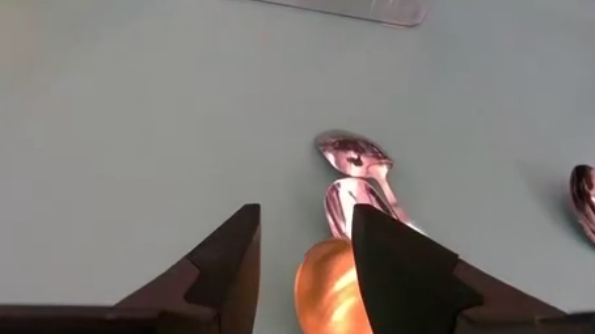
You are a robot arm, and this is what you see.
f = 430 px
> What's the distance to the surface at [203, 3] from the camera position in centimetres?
34.2 cm
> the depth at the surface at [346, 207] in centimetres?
20.8 cm
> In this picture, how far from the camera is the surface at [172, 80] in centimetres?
26.9 cm
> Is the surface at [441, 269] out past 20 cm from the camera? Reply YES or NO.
NO
